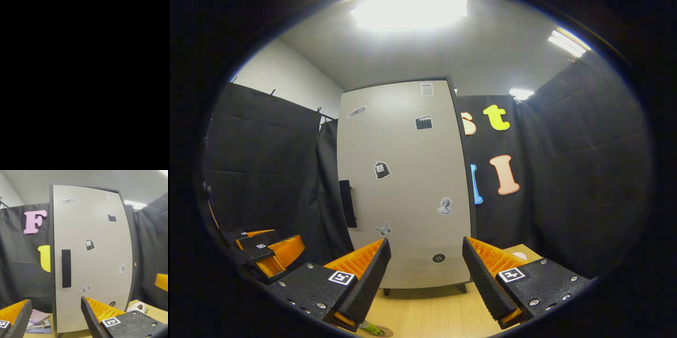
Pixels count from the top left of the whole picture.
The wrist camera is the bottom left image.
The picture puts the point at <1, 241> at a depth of 0.84 metres.
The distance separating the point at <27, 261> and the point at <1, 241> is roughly 0.39 metres.
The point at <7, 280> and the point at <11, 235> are 0.55 metres apart.
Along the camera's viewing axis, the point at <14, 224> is 0.96 metres out.
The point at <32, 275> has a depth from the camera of 0.90 metres.
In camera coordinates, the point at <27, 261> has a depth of 0.93 metres.
